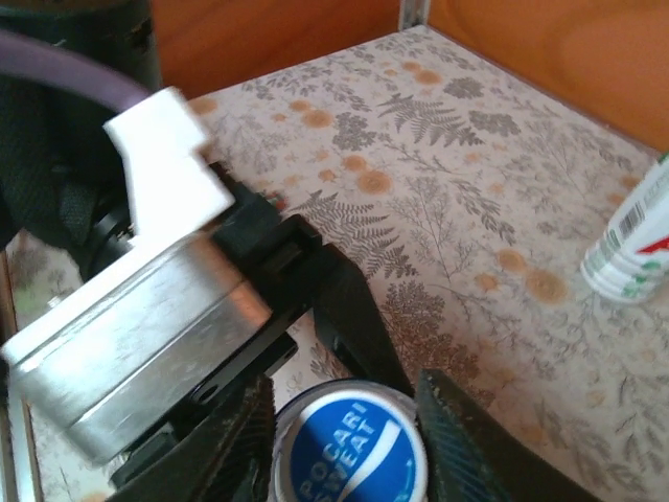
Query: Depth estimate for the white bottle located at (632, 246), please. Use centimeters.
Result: Roughly 32.3 centimeters from the viewpoint.
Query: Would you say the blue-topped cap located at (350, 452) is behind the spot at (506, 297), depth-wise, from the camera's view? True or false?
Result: false
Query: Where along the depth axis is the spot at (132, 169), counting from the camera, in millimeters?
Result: I'd say 83 millimeters.
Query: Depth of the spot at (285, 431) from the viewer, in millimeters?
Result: Its depth is about 83 millimeters.
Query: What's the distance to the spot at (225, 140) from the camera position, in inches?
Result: Around 21.1 inches.
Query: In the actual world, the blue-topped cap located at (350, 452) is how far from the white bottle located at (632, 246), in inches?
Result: Somewhere around 13.4 inches.
